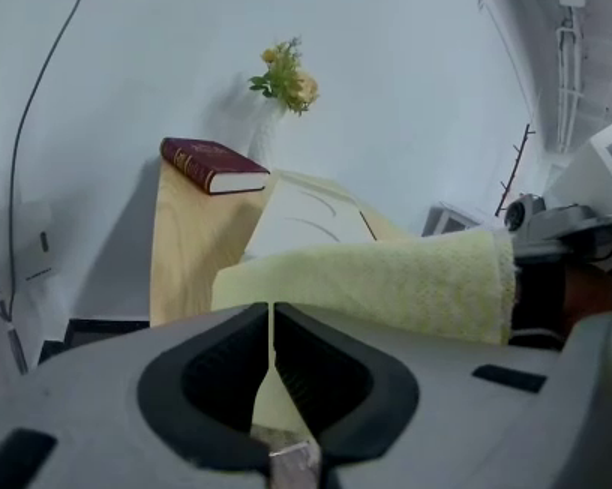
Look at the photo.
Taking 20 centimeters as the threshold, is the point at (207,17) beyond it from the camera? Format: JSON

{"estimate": true}

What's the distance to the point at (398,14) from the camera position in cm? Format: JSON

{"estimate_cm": 58.1}

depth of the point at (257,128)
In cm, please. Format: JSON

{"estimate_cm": 46.6}

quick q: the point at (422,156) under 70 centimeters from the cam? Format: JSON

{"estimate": false}

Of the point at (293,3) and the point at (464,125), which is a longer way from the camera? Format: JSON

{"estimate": "point at (464,125)"}

